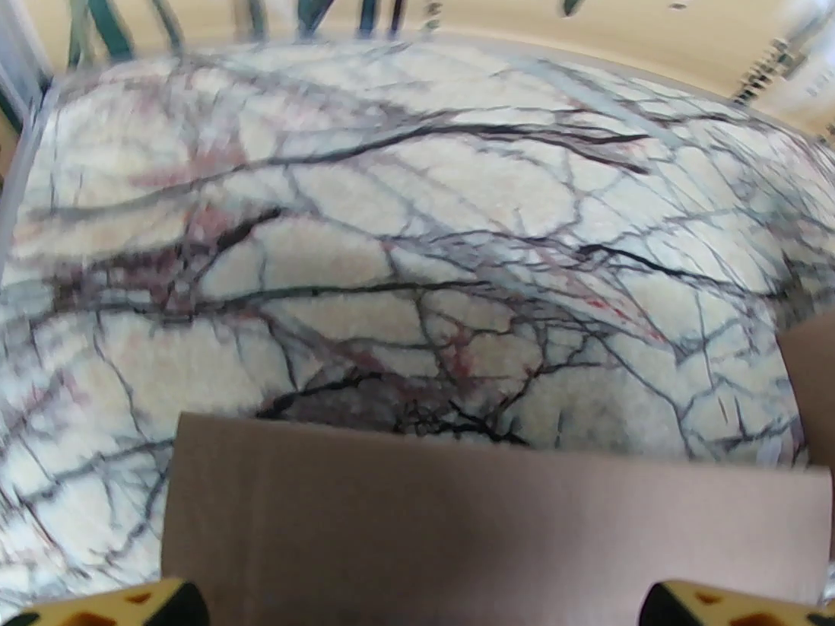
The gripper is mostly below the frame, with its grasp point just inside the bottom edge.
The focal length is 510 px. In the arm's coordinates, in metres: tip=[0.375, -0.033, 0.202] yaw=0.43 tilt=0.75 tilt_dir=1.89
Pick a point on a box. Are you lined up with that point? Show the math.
Box: pixel (343, 556)
Going straight down, the gripper lands at: (387, 581)
Gap right in the image ~ -0.010 m
Gap up in the image ~ 0.007 m
Image right, in the arm's axes = (cos(yaw), sin(yaw)) = (cos(0.43), sin(0.43)) = (0.909, 0.417)
Image up, in the arm's axes = (-sin(yaw), cos(yaw)) = (-0.417, 0.909)
Move = gap right * image right + gap up * image up = -0.010 * (0.909, 0.417) + 0.007 * (-0.417, 0.909) = (-0.012, 0.002) m
Target = tip + move = (0.375, -0.033) + (-0.012, 0.002) = (0.363, -0.031) m
Length of the move = sqrt((-0.012)**2 + 0.002**2) = 0.012 m
Lined up (within 0.02 m)? 0.012 < 0.02, so yes
